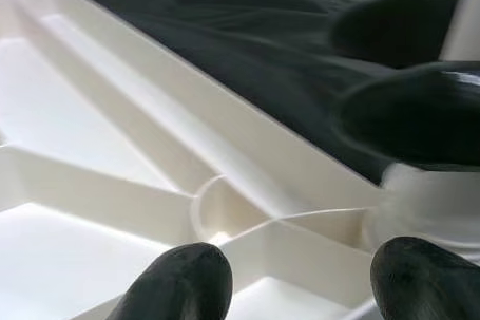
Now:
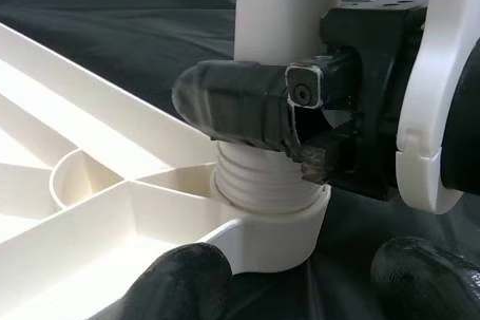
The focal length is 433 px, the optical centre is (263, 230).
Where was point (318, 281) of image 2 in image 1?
hidden
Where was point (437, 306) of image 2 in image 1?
on the gripper
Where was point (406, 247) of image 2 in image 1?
on the gripper
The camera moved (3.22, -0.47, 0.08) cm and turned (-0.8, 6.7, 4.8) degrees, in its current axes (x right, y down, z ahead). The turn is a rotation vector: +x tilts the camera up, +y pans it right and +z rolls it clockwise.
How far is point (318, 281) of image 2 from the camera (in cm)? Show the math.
In image 1: hidden, so can't triangulate
Depth ≈ 20.1 cm
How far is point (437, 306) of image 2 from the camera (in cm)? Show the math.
In image 1: it moves with the camera, so can't triangulate
Depth ≈ 7.0 cm
